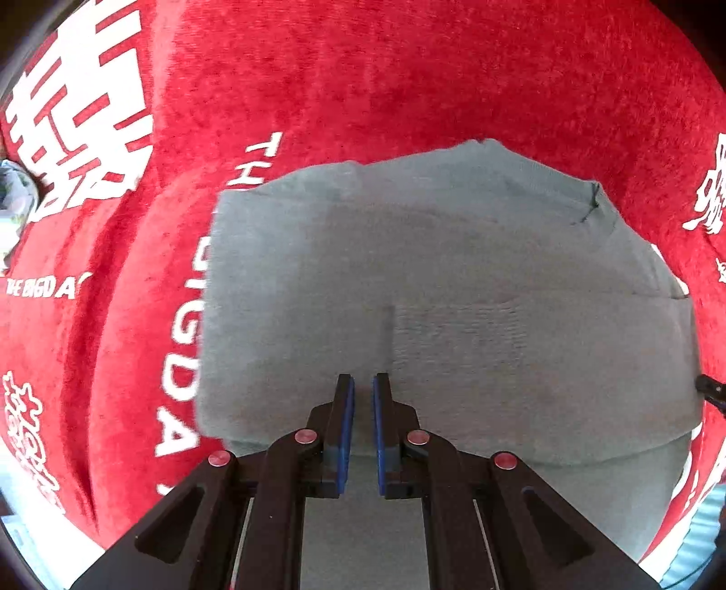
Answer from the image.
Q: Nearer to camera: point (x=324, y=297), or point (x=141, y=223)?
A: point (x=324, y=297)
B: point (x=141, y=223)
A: A
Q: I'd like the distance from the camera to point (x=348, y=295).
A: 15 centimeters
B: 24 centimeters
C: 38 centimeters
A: A
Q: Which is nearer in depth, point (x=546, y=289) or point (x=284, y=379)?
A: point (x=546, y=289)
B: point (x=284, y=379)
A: B
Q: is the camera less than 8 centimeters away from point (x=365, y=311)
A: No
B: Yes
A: A
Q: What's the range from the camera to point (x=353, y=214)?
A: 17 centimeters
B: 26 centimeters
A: A
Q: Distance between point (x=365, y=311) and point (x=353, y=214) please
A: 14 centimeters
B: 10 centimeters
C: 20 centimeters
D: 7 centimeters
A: D
